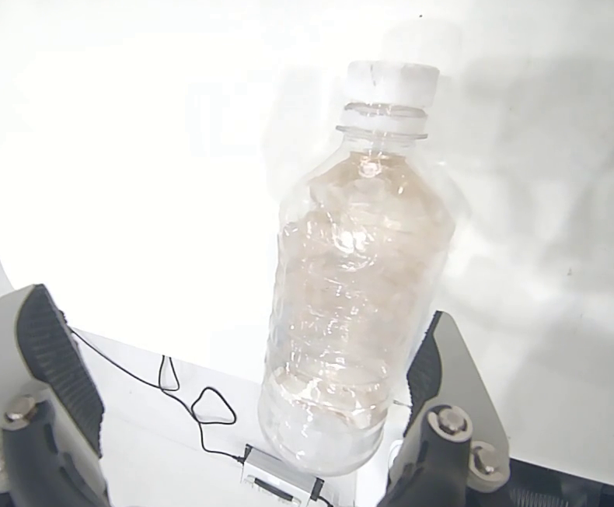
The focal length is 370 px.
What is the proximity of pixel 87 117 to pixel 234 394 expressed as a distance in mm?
1070

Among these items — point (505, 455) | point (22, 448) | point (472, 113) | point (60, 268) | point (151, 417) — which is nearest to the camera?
point (22, 448)

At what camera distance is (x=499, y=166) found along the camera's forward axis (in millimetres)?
164

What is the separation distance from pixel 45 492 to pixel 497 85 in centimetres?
18.6

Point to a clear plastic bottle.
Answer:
(361,272)

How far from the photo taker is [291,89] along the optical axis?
175 millimetres

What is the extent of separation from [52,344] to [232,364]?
6.54 inches

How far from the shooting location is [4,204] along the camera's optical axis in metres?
0.268

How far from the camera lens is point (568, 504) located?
580 millimetres

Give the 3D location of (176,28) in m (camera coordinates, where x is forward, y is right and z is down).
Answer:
(0.180, -0.062, -0.108)

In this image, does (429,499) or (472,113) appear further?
(472,113)

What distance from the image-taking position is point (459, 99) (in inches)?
6.27

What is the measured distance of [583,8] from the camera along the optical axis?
0.139 meters

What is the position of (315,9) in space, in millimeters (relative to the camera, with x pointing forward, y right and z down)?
(162, 3, -99)

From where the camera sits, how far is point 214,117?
0.191 meters

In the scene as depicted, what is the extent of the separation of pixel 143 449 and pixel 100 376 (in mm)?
392

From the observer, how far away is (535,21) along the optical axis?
0.144 metres

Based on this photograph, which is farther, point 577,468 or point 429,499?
point 577,468
